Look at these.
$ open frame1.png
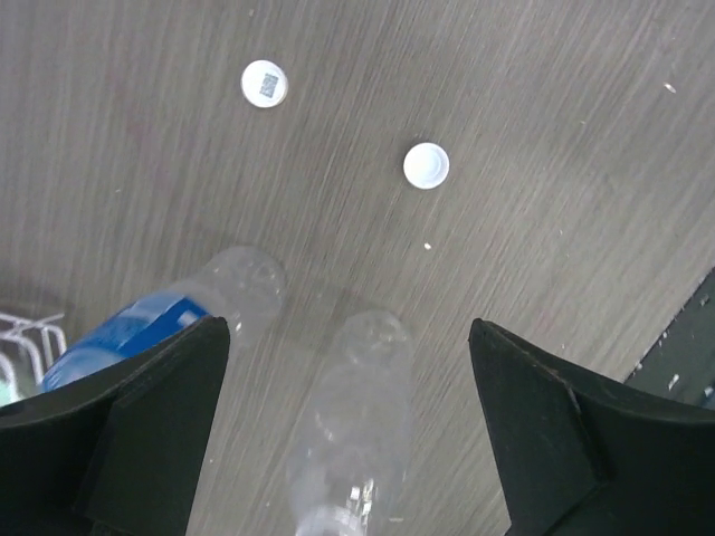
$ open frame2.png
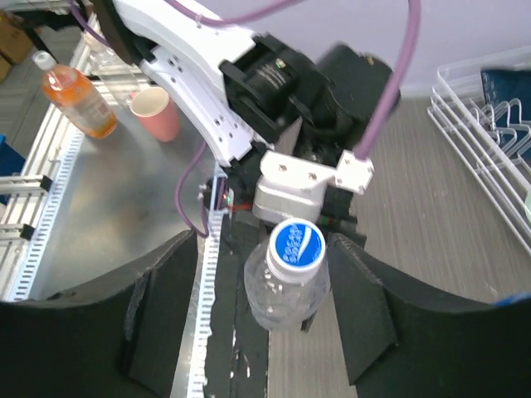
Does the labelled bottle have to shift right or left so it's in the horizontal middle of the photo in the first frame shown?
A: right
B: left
A
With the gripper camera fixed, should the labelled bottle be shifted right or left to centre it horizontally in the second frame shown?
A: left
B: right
B
